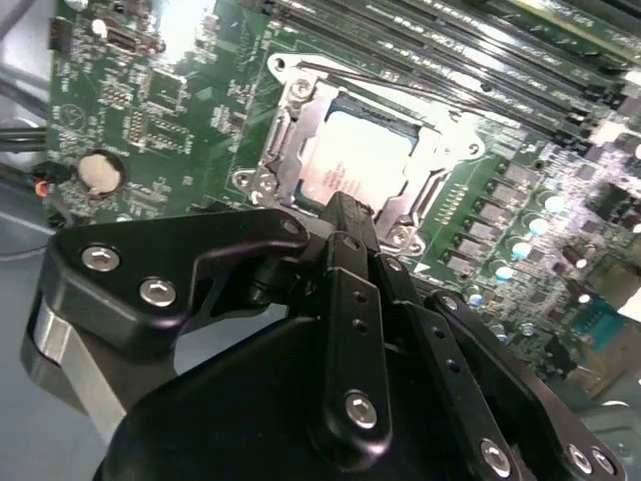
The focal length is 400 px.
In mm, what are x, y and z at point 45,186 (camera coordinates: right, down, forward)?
(-130, -25, 187)

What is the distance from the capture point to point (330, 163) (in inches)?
7.21

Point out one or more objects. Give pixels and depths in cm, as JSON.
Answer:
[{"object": "green motherboard", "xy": [151, 120], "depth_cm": 18.8}, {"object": "cpu", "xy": [361, 154], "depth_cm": 18.0}]

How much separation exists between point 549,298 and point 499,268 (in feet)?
0.137

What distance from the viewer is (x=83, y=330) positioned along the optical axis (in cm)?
6.9

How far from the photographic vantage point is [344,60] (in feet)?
0.553

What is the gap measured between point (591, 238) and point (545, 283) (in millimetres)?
32

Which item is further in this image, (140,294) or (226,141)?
(226,141)

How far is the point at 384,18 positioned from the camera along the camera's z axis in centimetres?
16.0

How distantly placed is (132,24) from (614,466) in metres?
0.216

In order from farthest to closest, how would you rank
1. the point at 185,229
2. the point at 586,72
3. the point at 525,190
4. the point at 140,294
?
the point at 525,190 > the point at 586,72 > the point at 185,229 > the point at 140,294

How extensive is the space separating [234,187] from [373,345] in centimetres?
14.1

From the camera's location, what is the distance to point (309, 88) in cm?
17.1

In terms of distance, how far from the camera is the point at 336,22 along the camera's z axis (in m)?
0.162

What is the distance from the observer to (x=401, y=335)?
99mm

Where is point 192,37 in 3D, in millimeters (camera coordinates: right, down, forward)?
(-55, -87, 170)

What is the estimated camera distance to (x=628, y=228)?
187 millimetres

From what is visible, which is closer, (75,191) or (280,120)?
(280,120)
